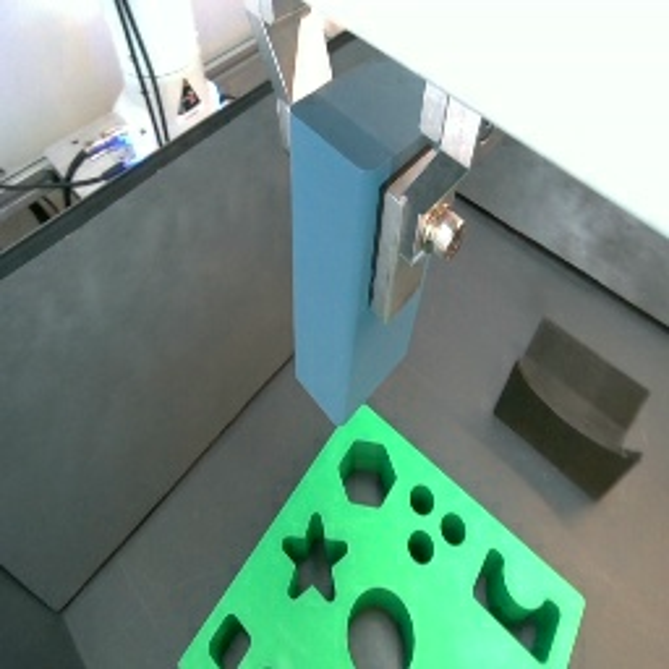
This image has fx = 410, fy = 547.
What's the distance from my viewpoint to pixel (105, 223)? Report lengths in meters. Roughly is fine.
0.39 m.

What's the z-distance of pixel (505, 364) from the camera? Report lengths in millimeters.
495 mm.

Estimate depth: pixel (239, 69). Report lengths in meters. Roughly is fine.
0.87 m.

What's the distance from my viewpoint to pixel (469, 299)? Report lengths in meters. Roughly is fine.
0.55 m.

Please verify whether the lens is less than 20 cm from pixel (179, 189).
No.

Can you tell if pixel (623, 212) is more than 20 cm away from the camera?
Yes.

